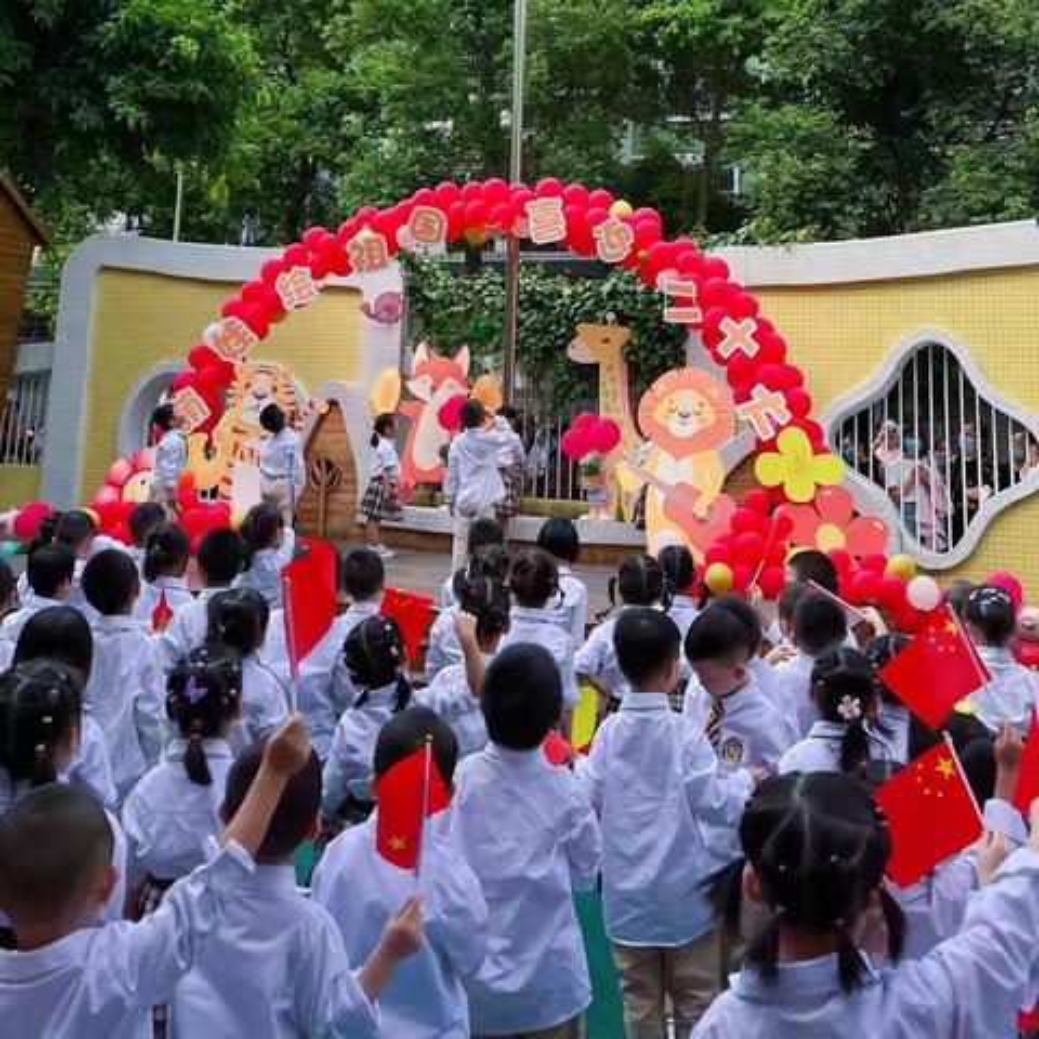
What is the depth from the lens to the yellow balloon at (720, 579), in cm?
622.3
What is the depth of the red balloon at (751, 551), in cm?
678.5
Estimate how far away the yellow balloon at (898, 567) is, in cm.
669.1
